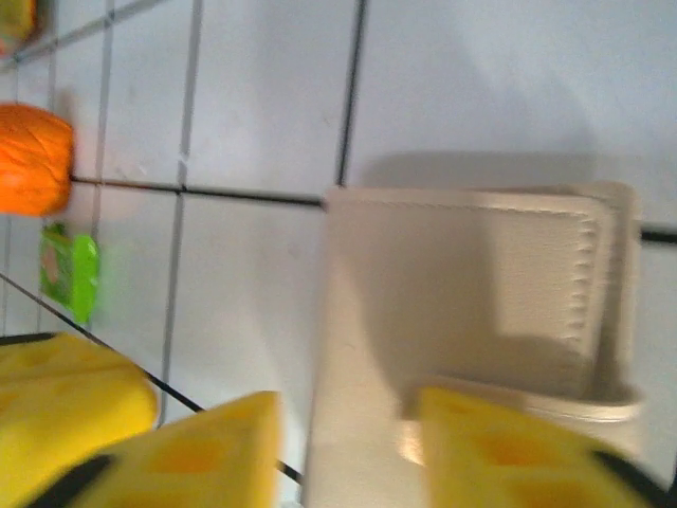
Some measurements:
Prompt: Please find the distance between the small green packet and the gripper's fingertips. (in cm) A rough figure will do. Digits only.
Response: 24

